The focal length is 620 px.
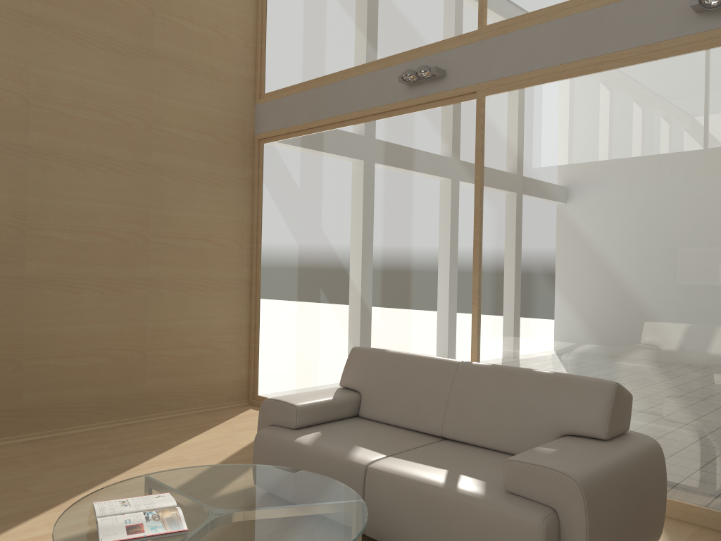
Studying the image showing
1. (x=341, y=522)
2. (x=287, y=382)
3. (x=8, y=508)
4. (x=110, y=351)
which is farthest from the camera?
(x=287, y=382)

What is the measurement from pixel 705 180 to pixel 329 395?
8.10ft

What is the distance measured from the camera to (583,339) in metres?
3.88

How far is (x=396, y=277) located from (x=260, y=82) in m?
2.66

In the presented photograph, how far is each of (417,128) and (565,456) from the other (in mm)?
2950

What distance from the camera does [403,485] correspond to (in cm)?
282

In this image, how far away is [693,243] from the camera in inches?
136

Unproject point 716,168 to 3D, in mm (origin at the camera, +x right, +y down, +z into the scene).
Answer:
(1925, -550, 3377)

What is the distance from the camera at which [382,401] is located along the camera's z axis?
378 centimetres

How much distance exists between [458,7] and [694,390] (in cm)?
306

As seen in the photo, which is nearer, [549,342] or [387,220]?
[549,342]

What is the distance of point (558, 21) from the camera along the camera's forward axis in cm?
403

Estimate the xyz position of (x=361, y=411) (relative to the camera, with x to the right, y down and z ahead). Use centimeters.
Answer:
(1, 87, 388)

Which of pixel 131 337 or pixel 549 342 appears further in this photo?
pixel 131 337

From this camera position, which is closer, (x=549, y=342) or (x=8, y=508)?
(x=8, y=508)

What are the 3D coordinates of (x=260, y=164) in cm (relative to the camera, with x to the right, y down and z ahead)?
(-100, -106, 624)

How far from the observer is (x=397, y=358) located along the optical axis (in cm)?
386

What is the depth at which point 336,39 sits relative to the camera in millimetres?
5506

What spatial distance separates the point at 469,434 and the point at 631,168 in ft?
6.01

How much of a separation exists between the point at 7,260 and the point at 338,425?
2.87 m

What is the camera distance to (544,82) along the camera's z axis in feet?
13.4

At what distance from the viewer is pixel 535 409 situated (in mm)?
3128

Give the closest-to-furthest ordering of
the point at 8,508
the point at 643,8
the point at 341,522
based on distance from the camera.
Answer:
the point at 341,522
the point at 8,508
the point at 643,8
